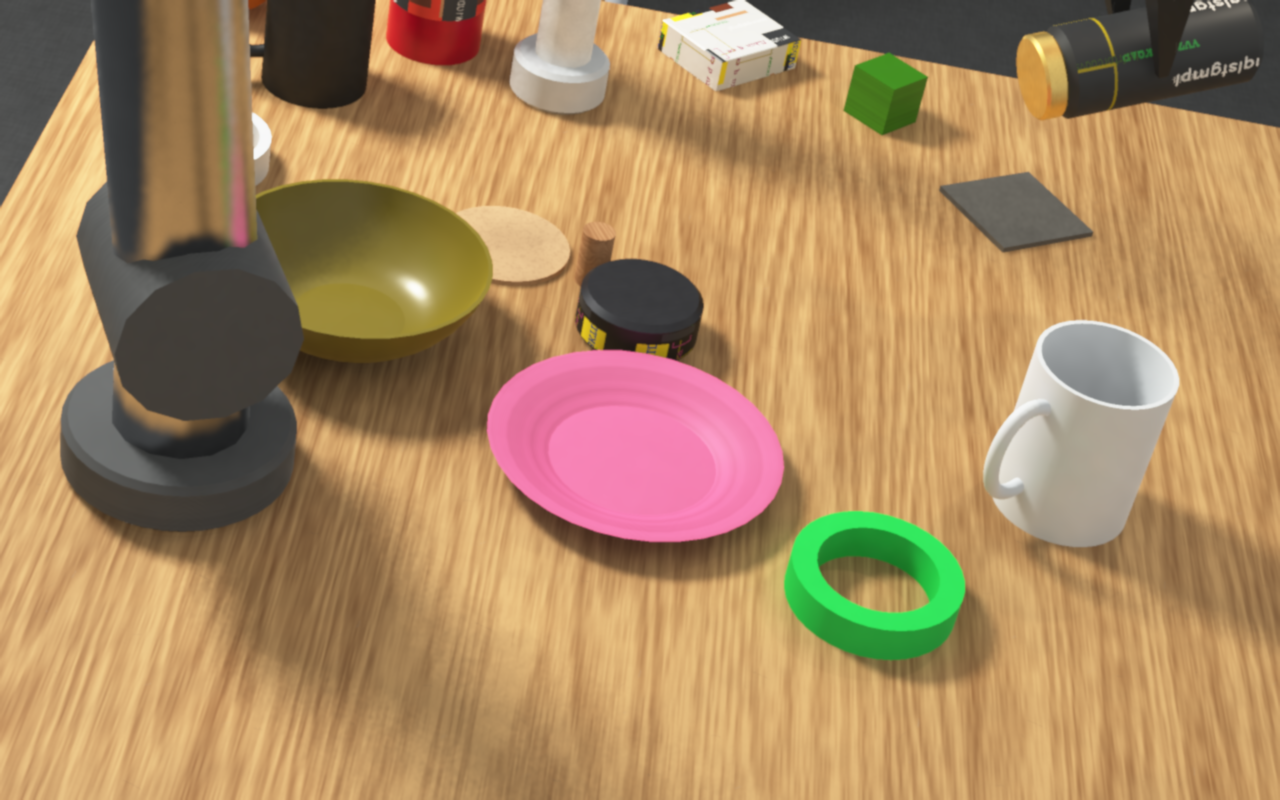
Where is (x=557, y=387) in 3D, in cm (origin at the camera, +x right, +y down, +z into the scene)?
(-5.4, -0.8, 150.9)

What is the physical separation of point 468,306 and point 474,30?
0.384 meters

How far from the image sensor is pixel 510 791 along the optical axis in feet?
4.073

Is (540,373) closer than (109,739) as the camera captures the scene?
No

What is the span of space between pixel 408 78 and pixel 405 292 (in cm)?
29.7

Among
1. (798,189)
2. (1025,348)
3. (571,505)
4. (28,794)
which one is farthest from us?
(798,189)

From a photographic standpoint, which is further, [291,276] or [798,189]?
[798,189]

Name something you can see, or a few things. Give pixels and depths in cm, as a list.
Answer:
- box (728,44): 188.4 cm

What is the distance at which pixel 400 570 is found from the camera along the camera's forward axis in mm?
1364

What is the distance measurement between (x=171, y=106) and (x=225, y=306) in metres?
0.125

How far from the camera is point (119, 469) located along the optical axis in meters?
1.340

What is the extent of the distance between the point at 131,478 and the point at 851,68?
836 mm

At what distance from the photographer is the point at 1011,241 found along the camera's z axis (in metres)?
1.762

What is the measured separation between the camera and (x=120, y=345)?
49.89 inches

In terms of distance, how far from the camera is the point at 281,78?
1745 mm

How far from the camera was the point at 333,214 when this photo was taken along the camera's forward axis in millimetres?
1587

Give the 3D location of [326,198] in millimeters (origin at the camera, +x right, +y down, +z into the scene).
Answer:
(-214, -138, 1584)

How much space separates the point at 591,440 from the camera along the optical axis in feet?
4.871
